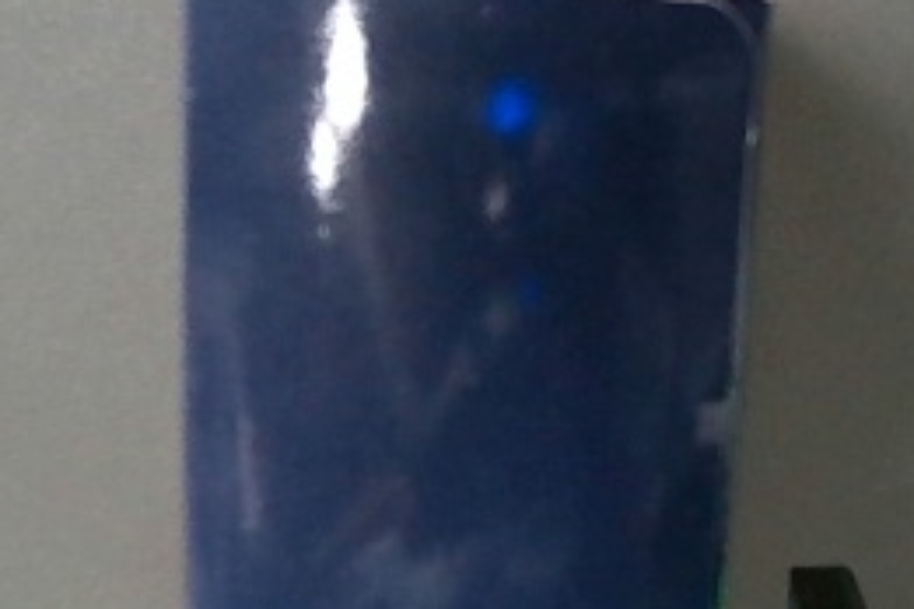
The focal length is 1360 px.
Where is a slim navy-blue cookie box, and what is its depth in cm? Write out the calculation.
Pixel: (471, 169)
Edges: (189, 442), (726, 485)
Size in the image = √((726 - 189)² + (485 - 442)²) = 539 px
True size ≈ 4.2 cm
Distance = focal length × true size / size in the image = 1360 × 4.2 / 539 = 10.6 cm
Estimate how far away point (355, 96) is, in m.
0.098
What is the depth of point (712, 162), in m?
0.098
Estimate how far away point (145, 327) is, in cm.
22.4
